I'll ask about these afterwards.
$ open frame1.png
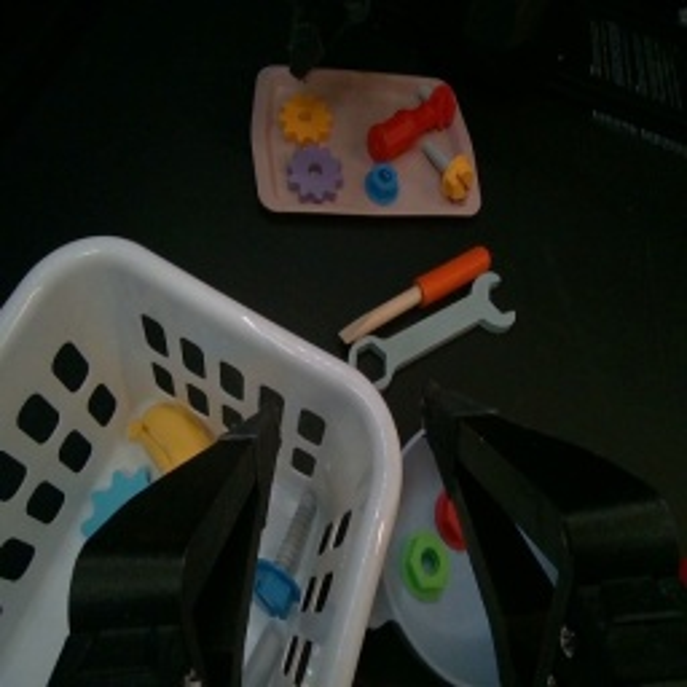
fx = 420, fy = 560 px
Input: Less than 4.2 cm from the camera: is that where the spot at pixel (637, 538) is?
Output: no
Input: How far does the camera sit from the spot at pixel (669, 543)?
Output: 7.2 cm
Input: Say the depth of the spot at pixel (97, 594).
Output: 6.9 cm
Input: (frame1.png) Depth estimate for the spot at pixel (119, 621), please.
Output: 6.9 cm
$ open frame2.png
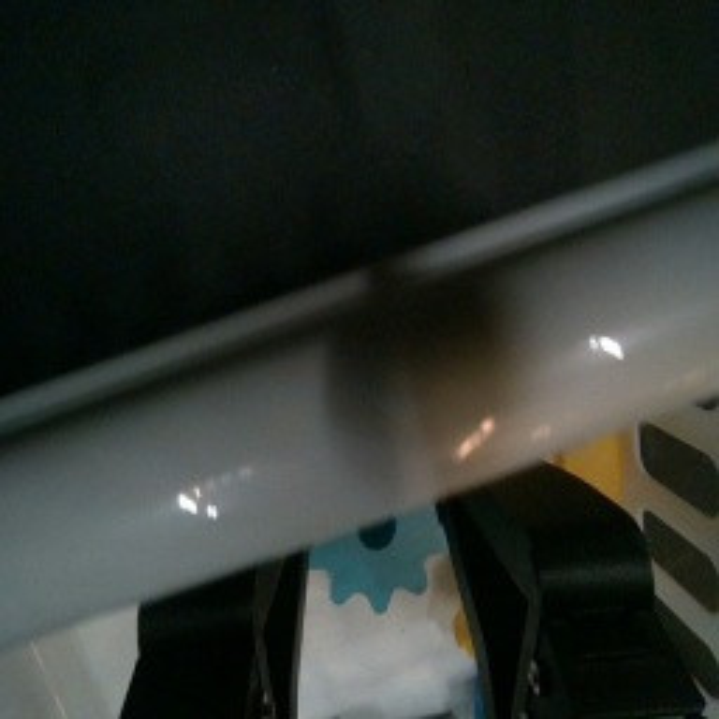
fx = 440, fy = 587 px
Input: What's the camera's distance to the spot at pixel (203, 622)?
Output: 6.9 cm
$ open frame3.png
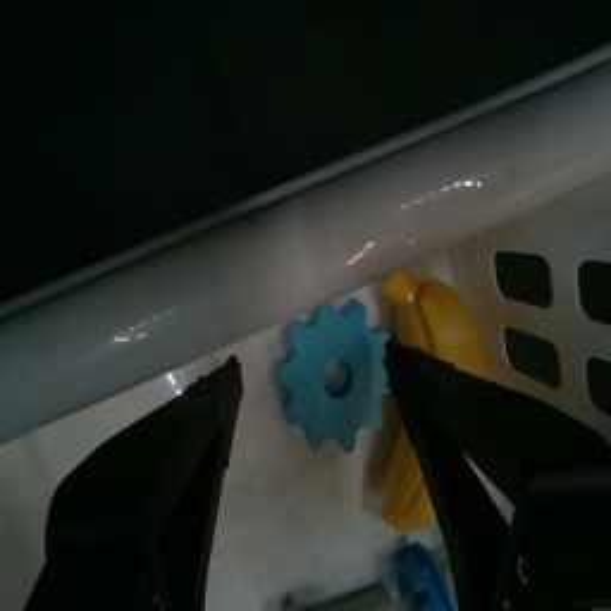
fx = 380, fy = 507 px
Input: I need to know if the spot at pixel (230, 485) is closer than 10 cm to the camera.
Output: no
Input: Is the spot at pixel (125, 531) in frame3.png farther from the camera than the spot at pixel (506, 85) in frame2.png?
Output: no
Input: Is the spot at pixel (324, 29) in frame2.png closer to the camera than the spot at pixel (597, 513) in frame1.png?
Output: no
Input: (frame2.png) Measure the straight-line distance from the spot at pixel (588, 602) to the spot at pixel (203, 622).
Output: 6.2 cm
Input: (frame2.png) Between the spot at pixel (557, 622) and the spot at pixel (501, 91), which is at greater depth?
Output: the spot at pixel (501, 91)
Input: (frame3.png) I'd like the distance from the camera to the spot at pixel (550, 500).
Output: 7.2 cm
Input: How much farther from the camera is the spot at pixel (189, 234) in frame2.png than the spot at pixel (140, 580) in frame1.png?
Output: 6.8 cm
